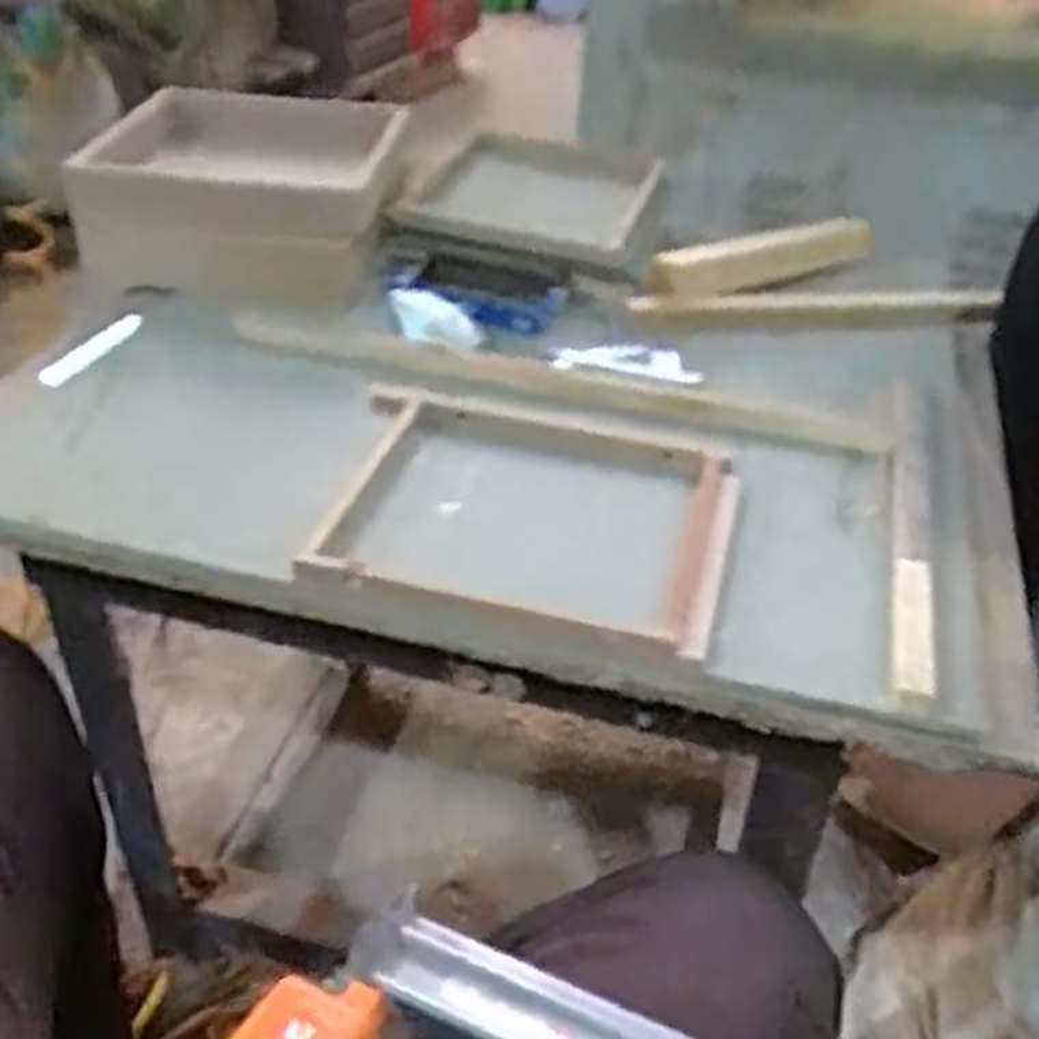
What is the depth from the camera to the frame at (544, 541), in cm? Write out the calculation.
Edges: (334, 504), (722, 583)
True size parallel to the image plane: about 23.3 cm
Size in the image = sqrt((722 - 334)^2 + (583 - 504)^2) = 396 px
Focal length: about 1090 px
Depth = focal length * true size / size in the image = 1090 * 23.3 / 396 = 64.1 cm
